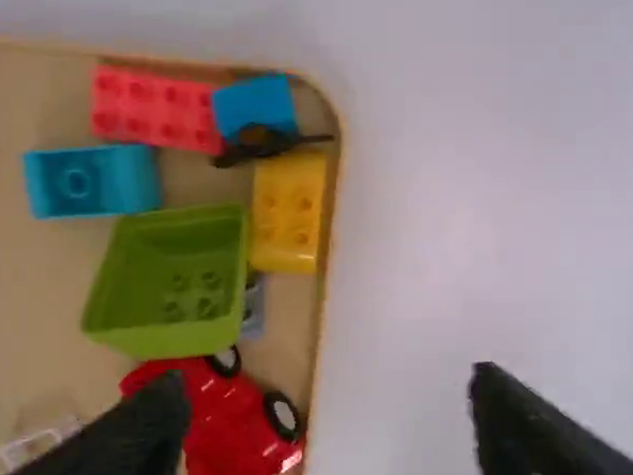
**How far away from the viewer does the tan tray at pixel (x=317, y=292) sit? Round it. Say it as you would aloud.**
twenty-two centimetres

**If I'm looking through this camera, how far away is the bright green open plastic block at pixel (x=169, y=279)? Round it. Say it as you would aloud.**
nineteen centimetres

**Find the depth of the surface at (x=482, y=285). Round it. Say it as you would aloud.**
twenty-two centimetres

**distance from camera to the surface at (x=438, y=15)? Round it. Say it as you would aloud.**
nineteen centimetres

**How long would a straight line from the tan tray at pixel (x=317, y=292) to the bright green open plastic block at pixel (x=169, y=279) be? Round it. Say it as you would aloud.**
seven centimetres

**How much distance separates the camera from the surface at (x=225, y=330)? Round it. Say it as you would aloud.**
seventeen centimetres

